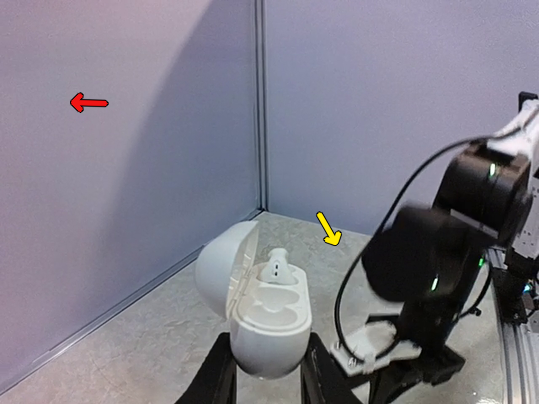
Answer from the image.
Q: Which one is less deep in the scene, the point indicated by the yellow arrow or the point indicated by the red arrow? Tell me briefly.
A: The point indicated by the red arrow is closest.
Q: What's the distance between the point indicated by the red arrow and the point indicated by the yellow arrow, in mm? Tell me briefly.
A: roughly 685 mm
